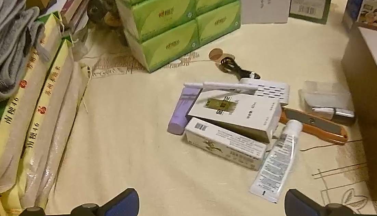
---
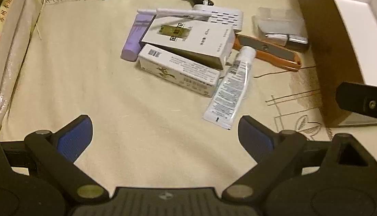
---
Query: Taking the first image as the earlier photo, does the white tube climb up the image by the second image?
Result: yes
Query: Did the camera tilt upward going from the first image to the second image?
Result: no
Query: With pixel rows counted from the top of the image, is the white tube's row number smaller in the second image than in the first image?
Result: yes
